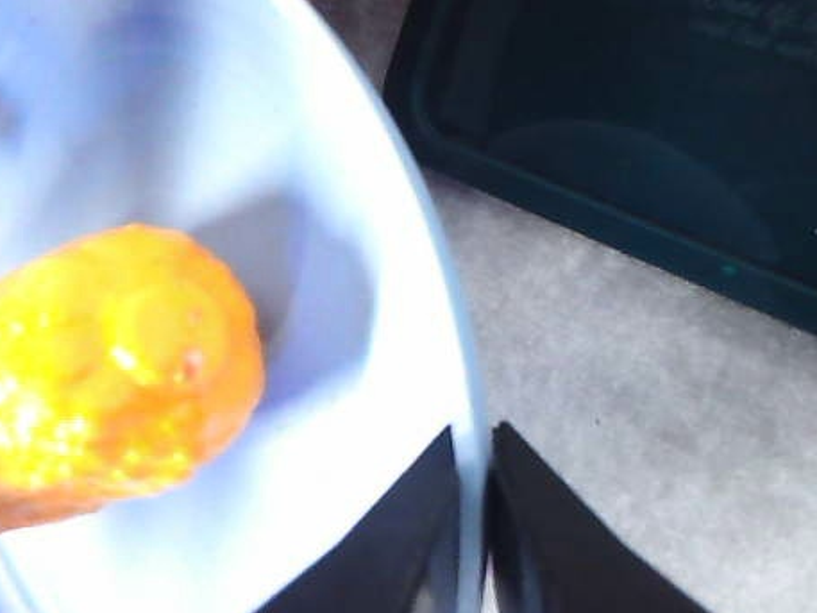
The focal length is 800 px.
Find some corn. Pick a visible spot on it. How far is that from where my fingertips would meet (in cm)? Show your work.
Where the fingertips would meet: pixel (480, 446), depth ≈ 12.3 cm
Corn: pixel (67, 381), depth ≈ 11.3 cm
Ahead = object depth − fingertip depth = 11.3 − 12.3 = -1.0 cm
Right of the fingertips ≈ -5.7 cm
Down from the fingertips ≈ -1.2 cm
Total distance = √(ahead² + right² + down²) = √((-1.0)² + (-5.7)² + (-1.2)²) = 5.9 cm
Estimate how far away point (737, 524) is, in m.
0.219
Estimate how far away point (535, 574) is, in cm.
7.9
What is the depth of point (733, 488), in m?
0.219
